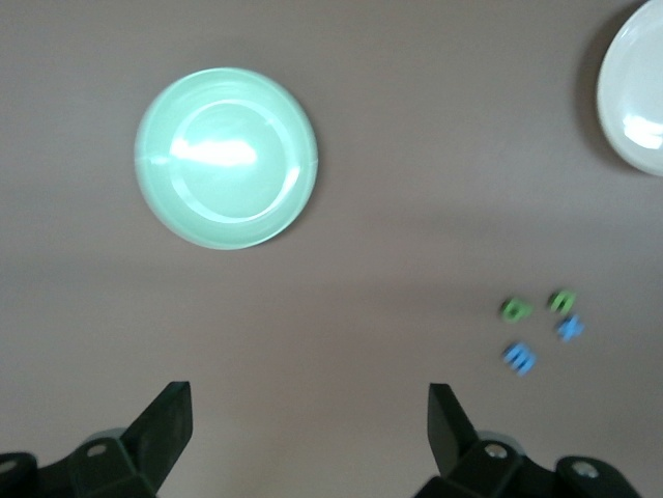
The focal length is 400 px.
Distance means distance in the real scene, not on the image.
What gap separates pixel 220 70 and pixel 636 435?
713mm

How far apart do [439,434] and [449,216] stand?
38.9 cm

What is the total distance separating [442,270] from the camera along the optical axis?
1.654 ft

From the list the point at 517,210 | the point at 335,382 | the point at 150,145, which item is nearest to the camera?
the point at 150,145

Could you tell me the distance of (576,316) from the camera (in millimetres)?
517

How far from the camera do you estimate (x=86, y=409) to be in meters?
0.532

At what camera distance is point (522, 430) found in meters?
0.546

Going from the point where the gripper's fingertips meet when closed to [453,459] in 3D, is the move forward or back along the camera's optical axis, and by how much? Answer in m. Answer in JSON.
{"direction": "back", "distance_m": 0.048}

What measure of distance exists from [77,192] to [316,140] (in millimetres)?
295

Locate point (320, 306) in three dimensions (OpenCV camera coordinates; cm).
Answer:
(-1.8, 6.7, 51.0)

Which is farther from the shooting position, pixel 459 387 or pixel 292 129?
pixel 459 387

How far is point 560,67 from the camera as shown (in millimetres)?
461

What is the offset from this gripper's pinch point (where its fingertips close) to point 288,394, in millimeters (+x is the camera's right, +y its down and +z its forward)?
(-51, 125, 368)

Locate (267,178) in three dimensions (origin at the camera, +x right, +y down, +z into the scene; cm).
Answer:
(-8.0, -8.8, 47.7)

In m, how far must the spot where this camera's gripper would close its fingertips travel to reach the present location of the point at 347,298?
0.346

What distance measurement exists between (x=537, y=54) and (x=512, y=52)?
29 millimetres

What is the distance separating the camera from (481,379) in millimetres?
532

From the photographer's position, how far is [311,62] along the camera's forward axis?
45.7 centimetres

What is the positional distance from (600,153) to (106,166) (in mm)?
593

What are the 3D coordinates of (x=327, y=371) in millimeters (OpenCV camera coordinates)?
(-9, 155, 527)

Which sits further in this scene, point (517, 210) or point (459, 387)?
point (459, 387)

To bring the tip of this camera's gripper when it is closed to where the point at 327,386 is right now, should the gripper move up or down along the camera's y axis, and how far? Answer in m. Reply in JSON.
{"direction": "down", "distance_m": 0.113}

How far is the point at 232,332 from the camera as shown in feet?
1.690

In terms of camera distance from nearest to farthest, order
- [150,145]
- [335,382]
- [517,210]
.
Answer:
[150,145], [517,210], [335,382]

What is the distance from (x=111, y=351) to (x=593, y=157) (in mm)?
650

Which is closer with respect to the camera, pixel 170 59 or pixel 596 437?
pixel 170 59

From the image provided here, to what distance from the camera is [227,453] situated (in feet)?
1.792
